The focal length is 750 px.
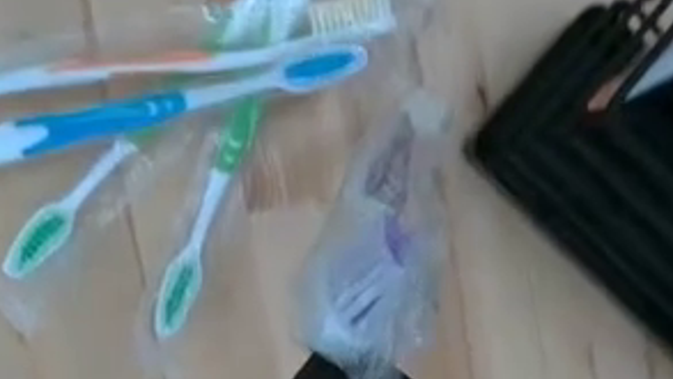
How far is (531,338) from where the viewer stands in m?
0.312

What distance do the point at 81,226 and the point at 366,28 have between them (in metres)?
0.133

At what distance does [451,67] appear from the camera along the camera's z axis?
1.012 feet

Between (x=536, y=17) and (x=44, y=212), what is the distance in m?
0.208

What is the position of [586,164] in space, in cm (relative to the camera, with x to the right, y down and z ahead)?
(9.2, -0.9, 28.6)

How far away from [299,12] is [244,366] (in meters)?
0.136

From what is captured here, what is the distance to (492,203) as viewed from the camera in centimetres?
31.0

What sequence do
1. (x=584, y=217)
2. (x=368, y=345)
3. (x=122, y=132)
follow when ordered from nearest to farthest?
(x=368, y=345) < (x=122, y=132) < (x=584, y=217)

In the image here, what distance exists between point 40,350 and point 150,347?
0.041 metres

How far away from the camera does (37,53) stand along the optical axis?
274mm

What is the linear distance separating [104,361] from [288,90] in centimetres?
12.5

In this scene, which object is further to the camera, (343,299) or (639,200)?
(639,200)

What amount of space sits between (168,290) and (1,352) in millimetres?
67

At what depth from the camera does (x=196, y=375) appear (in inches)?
11.08

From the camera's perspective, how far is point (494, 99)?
1.024ft

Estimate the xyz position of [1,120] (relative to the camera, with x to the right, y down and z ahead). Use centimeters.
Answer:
(-12.4, -2.5, 27.0)

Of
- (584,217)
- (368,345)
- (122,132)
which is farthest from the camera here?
(584,217)

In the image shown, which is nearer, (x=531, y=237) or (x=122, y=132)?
(x=122, y=132)

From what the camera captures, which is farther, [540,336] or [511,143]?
[540,336]

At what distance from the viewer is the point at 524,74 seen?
0.315 meters

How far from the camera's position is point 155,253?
279 millimetres

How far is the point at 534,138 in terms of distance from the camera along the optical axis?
284mm

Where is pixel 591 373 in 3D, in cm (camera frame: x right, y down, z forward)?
(10.7, 7.8, 31.7)
